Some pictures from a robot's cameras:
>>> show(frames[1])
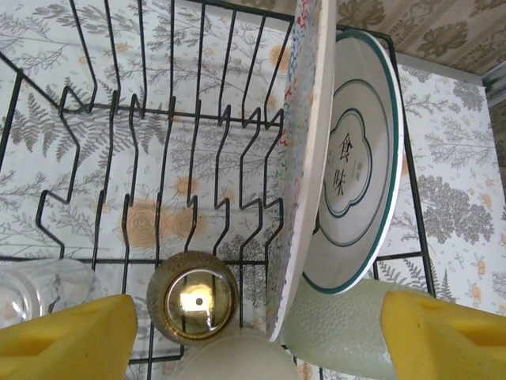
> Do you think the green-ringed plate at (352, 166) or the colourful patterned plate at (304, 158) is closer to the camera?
the colourful patterned plate
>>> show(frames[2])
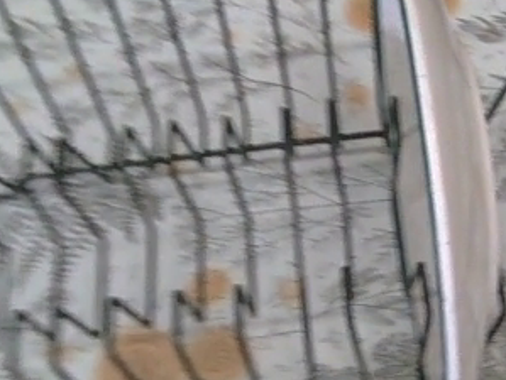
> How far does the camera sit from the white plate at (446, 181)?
16.5 cm
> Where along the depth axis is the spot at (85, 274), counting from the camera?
37.7 cm
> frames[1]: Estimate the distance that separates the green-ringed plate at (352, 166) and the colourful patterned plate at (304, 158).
15.1 cm
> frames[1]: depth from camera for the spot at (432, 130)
43.4 cm
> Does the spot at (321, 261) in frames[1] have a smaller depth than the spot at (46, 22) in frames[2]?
yes
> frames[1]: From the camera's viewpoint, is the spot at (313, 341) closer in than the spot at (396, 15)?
yes
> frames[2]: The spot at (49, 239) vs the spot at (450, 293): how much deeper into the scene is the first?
22.3 cm
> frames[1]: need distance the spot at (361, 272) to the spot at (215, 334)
9.7 cm
